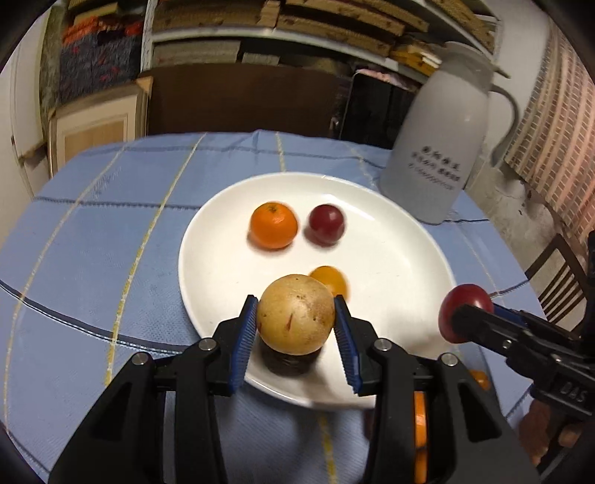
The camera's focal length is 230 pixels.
> Give me the depth of pixel (337, 285). A rough figure will do. Don't use digits.
sixteen centimetres
> What distance separates pixel (465, 363) from the camera? A rough figure will do. Don't use digits.
sixteen centimetres
> Need depth of pixel (107, 232) from the camera. A rough figure will do. Don't use digits.
twenty centimetres
> Which one is more in the foreground, pixel (282, 118) or pixel (334, 242)?
pixel (334, 242)
> Is the camera more than 3 centimetres away from pixel (161, 363)?
yes
> Give me the range from the camera to pixel (177, 360). A rough figure will do. Don't use digits.
seven centimetres
> What distance separates pixel (282, 118) from pixel (334, 242)? A rough figure will do. Don't use digits.
eighty-eight centimetres
